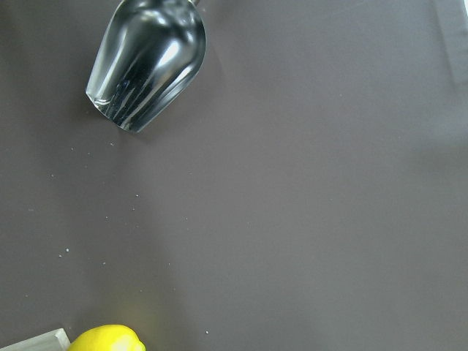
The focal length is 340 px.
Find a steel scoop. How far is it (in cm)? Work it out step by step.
Pixel: (153, 45)
Opposite edges: (101, 45), (194, 76)
Size in the image = √((194 − 101)² + (76 − 45)²) = 98 px
Physical size ≈ 9.6 cm
Distance from the camera = focal length × physical size / size in the image = 340 × 9.6 / 98 = 33.3 cm
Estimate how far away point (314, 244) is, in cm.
39.1
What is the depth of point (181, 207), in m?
0.38
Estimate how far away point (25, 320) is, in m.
0.40
